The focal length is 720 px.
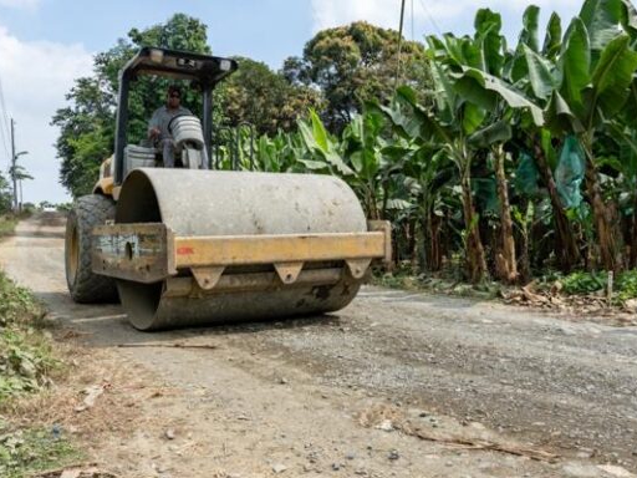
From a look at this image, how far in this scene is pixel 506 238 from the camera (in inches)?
359

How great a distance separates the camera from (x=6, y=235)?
24907mm

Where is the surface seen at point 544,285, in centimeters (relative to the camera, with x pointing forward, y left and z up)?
(849, -266, -55)

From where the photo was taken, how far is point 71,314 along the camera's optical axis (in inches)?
276

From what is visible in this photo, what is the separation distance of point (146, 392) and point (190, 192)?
2.00 metres

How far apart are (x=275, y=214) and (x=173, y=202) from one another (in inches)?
33.1

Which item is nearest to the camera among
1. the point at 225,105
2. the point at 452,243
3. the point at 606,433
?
the point at 606,433

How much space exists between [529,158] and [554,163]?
326mm

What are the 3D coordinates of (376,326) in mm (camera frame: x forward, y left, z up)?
(6012, -483, -732)

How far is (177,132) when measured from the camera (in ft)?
23.2

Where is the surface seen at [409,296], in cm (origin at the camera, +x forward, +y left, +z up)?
(845, -107, -68)

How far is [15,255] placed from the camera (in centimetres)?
1510

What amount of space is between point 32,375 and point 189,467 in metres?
1.66

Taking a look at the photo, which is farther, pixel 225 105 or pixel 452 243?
pixel 225 105

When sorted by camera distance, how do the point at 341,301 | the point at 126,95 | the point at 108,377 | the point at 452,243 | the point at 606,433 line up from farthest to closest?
the point at 452,243
the point at 126,95
the point at 341,301
the point at 108,377
the point at 606,433

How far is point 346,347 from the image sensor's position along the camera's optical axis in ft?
16.7

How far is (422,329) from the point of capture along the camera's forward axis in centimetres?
589

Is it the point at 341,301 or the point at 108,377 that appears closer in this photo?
the point at 108,377

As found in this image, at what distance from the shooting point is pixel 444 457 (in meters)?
2.93

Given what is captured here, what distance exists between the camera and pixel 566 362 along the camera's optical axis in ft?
15.0

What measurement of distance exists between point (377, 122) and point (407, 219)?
1855mm

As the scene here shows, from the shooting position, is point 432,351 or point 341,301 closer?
point 432,351

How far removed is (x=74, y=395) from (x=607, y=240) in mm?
6393
